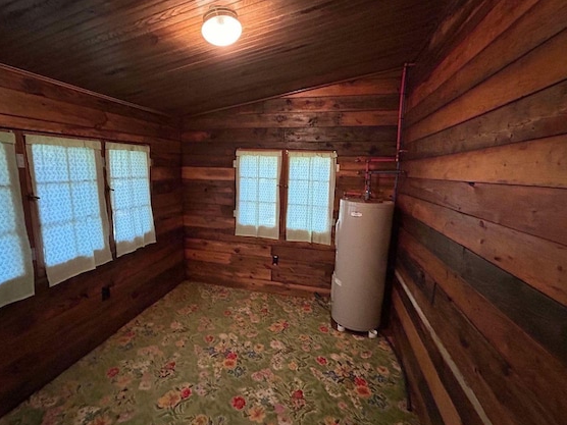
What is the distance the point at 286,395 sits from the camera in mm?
1902

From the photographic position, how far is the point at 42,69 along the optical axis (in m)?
1.67

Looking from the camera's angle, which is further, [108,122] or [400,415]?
[108,122]

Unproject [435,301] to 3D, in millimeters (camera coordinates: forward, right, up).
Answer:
(1545, 839, -491)

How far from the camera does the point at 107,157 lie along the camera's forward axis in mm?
2294

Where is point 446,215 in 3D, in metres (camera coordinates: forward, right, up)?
(1.50, 0.87, -0.02)

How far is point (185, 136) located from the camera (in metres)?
3.31

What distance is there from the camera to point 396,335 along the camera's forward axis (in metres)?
2.43

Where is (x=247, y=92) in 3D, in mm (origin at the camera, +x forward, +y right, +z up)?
(2759, -376, 1229)

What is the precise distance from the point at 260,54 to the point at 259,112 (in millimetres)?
1101

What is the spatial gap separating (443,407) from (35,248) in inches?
103

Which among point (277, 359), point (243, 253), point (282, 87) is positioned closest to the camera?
point (277, 359)

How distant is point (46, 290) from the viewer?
6.14ft

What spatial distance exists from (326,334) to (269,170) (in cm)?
182

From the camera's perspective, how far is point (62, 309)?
6.57ft

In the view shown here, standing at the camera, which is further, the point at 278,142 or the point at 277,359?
the point at 278,142

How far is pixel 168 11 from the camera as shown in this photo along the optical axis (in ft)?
4.37

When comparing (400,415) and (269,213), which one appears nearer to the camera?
(400,415)

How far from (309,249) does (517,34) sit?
2523mm

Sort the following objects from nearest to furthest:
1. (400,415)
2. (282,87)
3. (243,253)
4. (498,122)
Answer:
(498,122) < (400,415) < (282,87) < (243,253)

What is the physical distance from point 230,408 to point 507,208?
189cm

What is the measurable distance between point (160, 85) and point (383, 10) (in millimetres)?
1733

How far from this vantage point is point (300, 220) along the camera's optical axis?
125 inches
